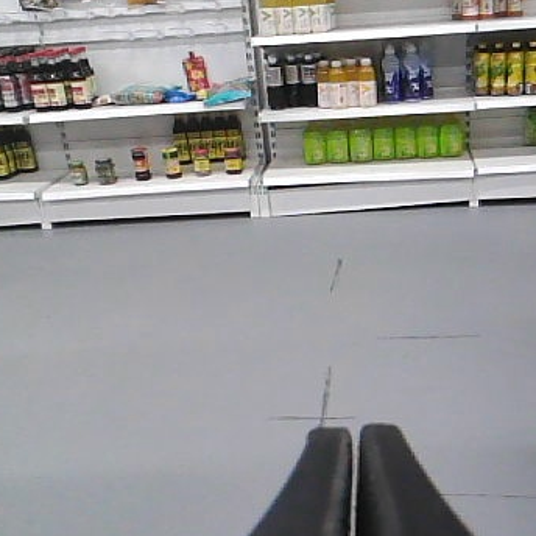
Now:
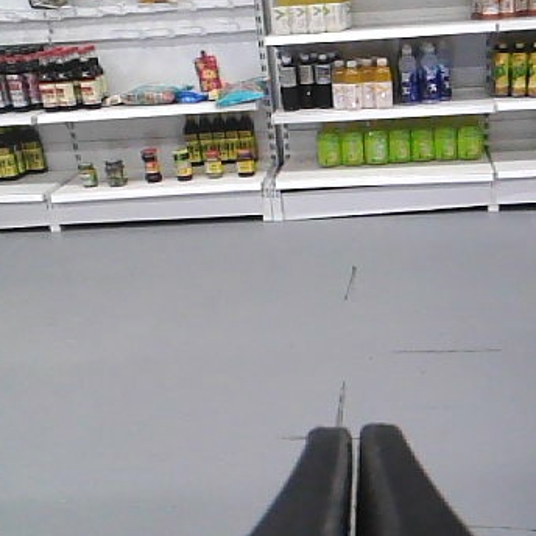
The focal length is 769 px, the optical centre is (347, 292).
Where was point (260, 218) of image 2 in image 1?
[248, 215]
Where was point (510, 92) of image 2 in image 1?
[489, 91]
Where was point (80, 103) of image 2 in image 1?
[70, 103]
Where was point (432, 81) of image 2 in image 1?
[414, 81]
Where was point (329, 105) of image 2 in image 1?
[314, 104]
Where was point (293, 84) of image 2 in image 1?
[280, 84]
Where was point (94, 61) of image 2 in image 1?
[84, 62]
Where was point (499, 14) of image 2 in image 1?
[478, 15]
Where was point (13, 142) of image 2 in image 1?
[4, 142]
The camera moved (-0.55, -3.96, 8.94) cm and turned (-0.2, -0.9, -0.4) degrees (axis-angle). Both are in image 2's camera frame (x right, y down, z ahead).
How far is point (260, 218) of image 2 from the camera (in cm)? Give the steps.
In image 1: (248, 215)
Lens distortion: small
Corrected for the turn = (248, 215) rotated by (0.2, 0.9, 0.4) degrees = (261, 212)
Disparity in y = 212 - 218 = -6 px, too small to triangulate
Depth by eye: about 323.6 cm
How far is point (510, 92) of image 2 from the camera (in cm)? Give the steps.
In image 1: (489, 91)
Lens distortion: small
Corrected for the turn = (489, 91) rotated by (0.2, 0.9, 0.4) degrees = (503, 89)
Disparity in x = 503 - 510 = -7 px, too small to triangulate
Depth by eye: about 310.7 cm
